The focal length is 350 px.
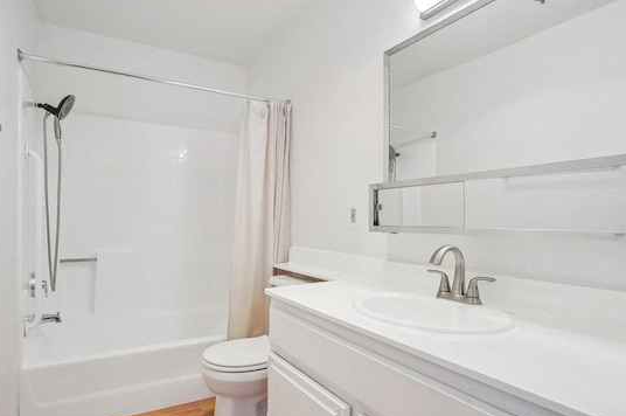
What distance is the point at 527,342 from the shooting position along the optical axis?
35.0 inches

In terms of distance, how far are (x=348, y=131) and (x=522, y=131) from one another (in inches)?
35.3

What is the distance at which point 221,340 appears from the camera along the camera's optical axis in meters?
2.22

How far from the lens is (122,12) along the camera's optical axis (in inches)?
87.3

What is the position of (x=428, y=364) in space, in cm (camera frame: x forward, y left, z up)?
(84, -27, -37)

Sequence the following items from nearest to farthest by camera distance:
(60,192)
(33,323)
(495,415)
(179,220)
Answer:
1. (495,415)
2. (33,323)
3. (60,192)
4. (179,220)

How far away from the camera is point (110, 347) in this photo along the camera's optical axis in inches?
94.7

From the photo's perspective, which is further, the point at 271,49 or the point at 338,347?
the point at 271,49

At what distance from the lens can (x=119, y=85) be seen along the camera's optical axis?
257cm

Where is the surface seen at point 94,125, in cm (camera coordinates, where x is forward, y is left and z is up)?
(250, 163, 61)

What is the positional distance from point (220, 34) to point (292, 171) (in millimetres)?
1146

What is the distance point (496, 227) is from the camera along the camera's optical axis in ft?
4.01

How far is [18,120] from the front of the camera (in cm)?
168

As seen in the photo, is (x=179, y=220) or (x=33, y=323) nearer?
(x=33, y=323)

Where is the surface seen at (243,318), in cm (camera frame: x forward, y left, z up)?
(218, 45, -71)

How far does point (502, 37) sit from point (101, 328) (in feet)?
9.64

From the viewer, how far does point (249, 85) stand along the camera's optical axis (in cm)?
305

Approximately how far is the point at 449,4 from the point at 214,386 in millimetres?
1996

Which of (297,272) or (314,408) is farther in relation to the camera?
(297,272)

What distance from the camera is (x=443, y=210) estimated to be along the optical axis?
4.63 ft

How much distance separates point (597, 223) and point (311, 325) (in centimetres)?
91

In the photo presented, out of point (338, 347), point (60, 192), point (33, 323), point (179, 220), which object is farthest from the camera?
point (179, 220)

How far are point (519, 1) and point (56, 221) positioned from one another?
2833mm
